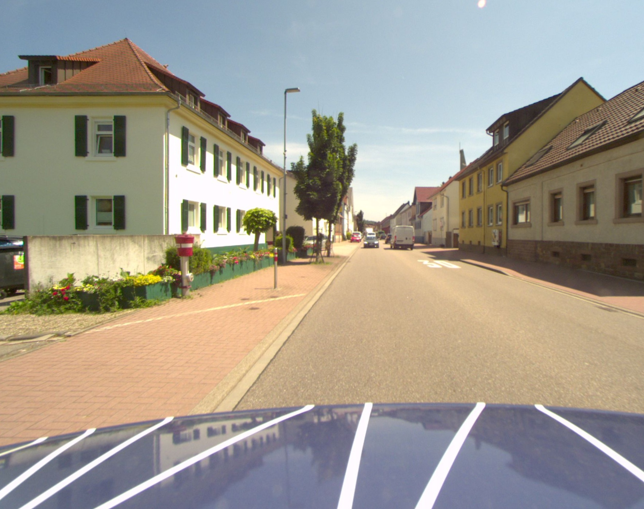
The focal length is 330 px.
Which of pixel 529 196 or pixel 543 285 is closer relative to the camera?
pixel 543 285

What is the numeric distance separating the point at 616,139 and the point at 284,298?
1220 cm

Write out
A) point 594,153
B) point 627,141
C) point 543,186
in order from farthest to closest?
point 543,186, point 594,153, point 627,141

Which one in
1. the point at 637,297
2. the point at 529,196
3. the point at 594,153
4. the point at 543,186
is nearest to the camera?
the point at 637,297

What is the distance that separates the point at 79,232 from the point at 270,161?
18.9m

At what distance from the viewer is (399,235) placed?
32.0 meters

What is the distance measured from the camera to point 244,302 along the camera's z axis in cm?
815

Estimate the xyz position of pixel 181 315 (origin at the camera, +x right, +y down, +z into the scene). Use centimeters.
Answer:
(-262, 116, 696)

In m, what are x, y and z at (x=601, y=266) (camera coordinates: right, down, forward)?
(10.32, 0.46, 10.86)

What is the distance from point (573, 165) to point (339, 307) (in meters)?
12.0

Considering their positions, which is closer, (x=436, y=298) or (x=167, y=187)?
(x=436, y=298)

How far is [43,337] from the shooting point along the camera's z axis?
6158mm

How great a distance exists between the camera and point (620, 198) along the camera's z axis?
9.85 m

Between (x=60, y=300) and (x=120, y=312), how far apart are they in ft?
3.85

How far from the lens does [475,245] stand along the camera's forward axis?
25334 millimetres

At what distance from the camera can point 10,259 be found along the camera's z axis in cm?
870

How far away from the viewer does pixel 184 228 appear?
57.5ft

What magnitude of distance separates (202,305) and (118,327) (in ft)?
5.84

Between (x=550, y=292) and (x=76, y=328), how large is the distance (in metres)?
11.2

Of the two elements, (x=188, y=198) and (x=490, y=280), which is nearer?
(x=490, y=280)

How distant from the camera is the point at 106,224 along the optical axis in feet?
55.3

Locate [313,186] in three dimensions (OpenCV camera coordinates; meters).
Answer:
(-0.24, -3.09, 15.13)

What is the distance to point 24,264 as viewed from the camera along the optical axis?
7.82m
